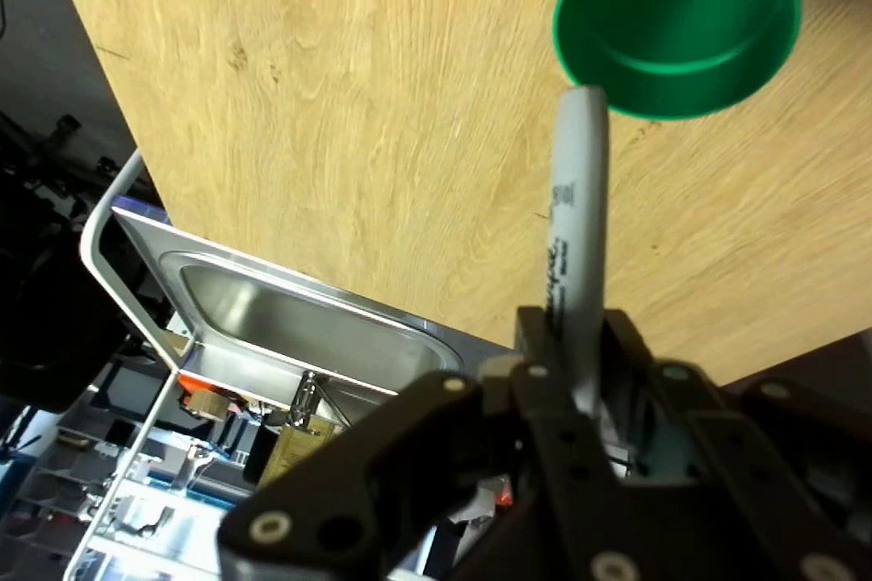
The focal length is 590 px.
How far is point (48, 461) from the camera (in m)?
5.252
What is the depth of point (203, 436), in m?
5.031
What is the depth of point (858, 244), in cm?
39.5
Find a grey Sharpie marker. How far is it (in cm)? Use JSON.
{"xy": [576, 252], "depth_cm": 14.9}
